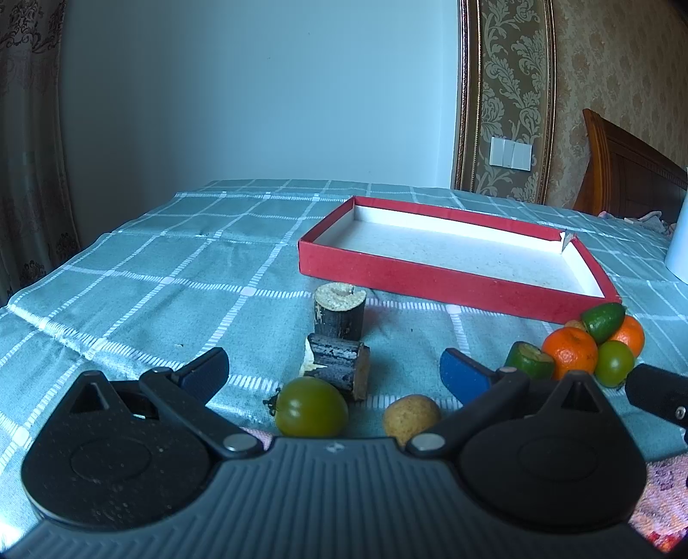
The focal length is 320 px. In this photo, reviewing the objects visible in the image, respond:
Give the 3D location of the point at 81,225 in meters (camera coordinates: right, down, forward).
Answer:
(-0.855, -0.167, 0.828)

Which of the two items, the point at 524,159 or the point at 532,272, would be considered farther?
the point at 524,159

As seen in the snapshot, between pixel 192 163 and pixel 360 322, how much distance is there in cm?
83.7

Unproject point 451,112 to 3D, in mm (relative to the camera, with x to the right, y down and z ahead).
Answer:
(345, -480, 816)

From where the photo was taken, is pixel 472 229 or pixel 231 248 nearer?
pixel 231 248

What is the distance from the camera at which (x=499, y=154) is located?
33.78 inches

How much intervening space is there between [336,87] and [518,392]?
35.93 inches

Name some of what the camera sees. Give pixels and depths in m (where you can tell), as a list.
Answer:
- teal checked tablecloth (172,275): 0.303 m
- small tan round fruit (410,417): 0.139 m
- green tomato (311,406): 0.134 m
- round green fruit (613,362)
- oval green fruit (603,320): 0.177 m

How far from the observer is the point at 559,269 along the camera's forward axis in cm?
33.4

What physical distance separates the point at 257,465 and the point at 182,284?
26.8 centimetres

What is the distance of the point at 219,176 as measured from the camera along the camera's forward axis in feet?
2.845

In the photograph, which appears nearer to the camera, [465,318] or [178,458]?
[178,458]

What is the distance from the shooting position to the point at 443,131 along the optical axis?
0.872m

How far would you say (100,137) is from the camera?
732mm

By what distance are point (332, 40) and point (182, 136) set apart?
51.1 centimetres

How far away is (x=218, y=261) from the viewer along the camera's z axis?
33.6 centimetres

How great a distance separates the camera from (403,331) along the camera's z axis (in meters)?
0.237

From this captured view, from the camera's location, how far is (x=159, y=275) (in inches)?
11.88
